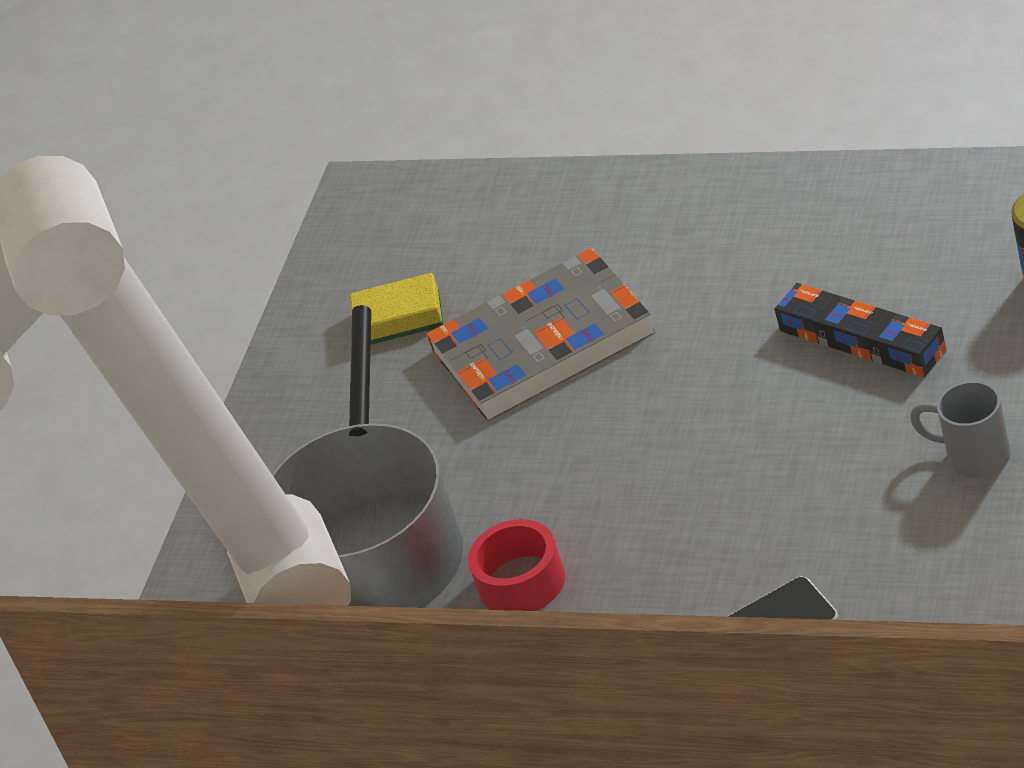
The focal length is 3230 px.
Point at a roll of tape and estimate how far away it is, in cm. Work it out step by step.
Position in the image: (511, 547)
Edges: (474, 581), (558, 553)
Size in the image = sqrt((558 - 474)^2 + (581 - 553)^2) = 89 px
Physical size ≈ 9.3 cm
Distance = focal length * physical size / size in the image = 3230 * 9.3 / 89 = 337.5 cm
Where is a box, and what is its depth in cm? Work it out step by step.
Position in the image: (861, 329)
Edges: (779, 303), (942, 355)
Size in the image = sqrt((942 - 779)^2 + (355 - 303)^2) = 171 px
Physical size ≈ 19.9 cm
Distance = focal length * physical size / size in the image = 3230 * 19.9 / 171 = 375.9 cm
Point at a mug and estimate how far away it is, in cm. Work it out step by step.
Position in the image: (969, 428)
Edges: (946, 391), (990, 474)
Size in the image = sqrt((990 - 946)^2 + (474 - 391)^2) = 94 px
Physical size ≈ 9.9 cm
Distance = focal length * physical size / size in the image = 3230 * 9.9 / 94 = 340.2 cm
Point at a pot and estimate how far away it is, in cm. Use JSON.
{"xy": [378, 498], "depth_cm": 362.0}
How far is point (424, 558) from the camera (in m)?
3.453
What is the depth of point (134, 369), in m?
3.033
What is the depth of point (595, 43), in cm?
550.8
